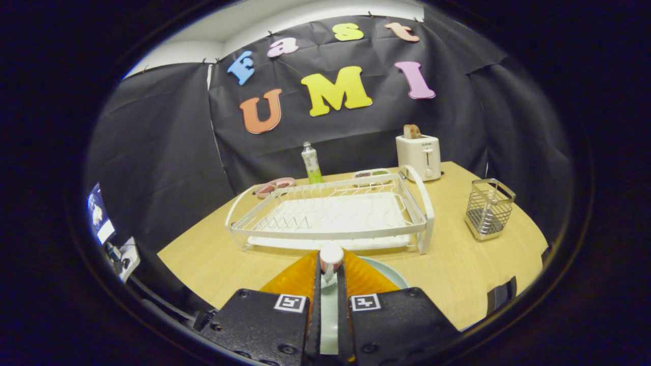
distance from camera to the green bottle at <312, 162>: 64.2 centimetres
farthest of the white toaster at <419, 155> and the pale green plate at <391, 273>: The white toaster
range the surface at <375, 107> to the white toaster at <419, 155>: 44.0 centimetres
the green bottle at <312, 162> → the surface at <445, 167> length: 63.1 centimetres
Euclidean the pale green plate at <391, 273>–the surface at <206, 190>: 106.3 centimetres
